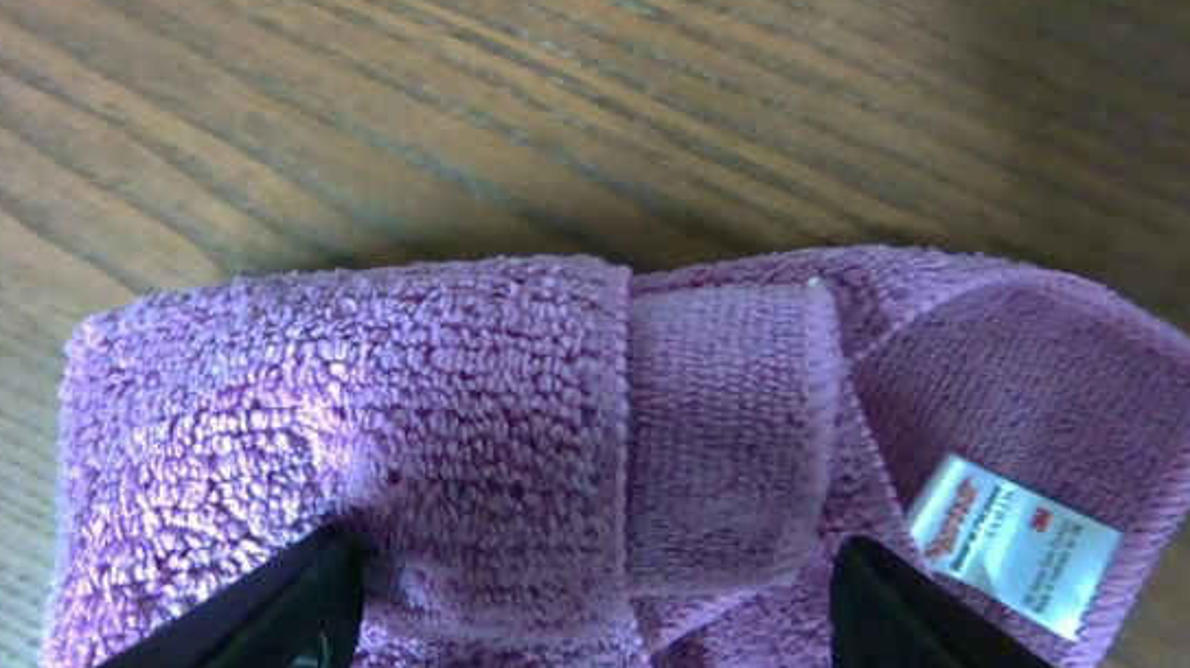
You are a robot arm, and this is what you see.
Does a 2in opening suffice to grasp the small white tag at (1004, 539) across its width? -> yes
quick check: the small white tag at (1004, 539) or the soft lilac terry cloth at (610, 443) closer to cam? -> soft lilac terry cloth
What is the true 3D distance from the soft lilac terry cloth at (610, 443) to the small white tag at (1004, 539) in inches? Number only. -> 2.9
